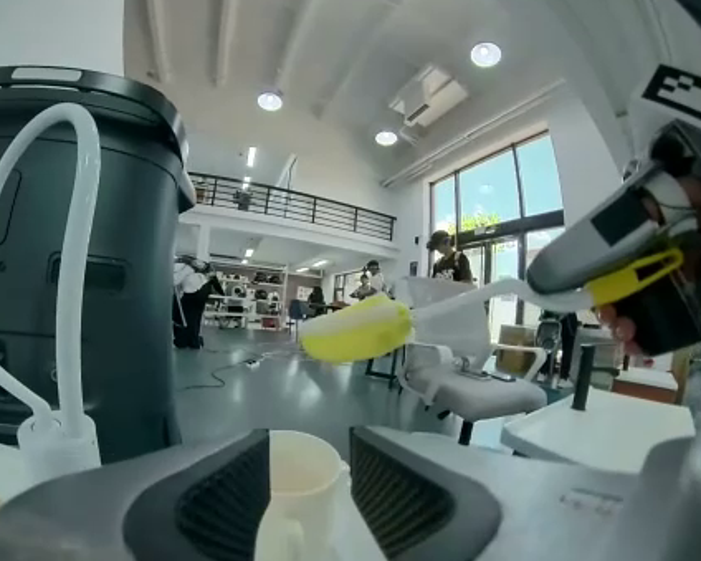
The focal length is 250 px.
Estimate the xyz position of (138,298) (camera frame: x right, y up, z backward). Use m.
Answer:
(-0.336, -0.023, -0.311)

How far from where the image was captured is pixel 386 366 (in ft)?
9.035

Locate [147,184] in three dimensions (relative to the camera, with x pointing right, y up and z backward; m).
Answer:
(-0.335, 0.174, -0.331)

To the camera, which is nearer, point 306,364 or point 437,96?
point 306,364

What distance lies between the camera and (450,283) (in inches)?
50.51

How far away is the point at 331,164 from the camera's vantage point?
19.302 ft

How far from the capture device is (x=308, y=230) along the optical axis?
18.757 ft

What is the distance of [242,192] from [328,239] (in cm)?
224.6

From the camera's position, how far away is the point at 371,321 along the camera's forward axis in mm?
173

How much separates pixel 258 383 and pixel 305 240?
4.225 metres

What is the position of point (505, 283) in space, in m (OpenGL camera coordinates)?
(0.099, -0.001, -0.152)

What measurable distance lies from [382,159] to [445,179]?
169.4cm

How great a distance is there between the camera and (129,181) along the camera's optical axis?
301 mm

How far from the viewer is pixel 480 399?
73.0cm

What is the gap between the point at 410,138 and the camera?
5476 millimetres

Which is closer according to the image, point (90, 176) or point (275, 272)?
point (90, 176)

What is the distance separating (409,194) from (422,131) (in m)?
1.571

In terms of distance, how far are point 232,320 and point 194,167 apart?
140.16 inches

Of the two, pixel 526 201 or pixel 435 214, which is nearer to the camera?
pixel 526 201

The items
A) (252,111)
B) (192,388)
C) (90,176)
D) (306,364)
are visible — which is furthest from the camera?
(252,111)

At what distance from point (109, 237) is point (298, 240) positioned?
18.083 ft

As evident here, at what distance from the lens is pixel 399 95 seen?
451.0 centimetres

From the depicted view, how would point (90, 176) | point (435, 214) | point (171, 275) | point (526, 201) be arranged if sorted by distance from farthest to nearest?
point (435, 214) → point (526, 201) → point (171, 275) → point (90, 176)
